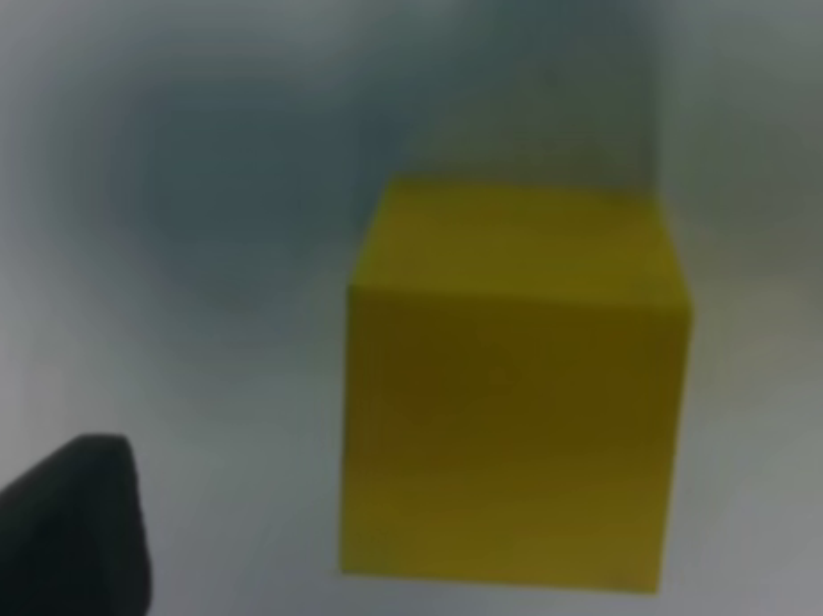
How wide should I open the fingers to get around the yellow block? Tell me briefly. -> Somewhere near 3.8 cm.
longest dimension the yellow block
Answer in a sentence. -> It comes to about 5.6 cm.
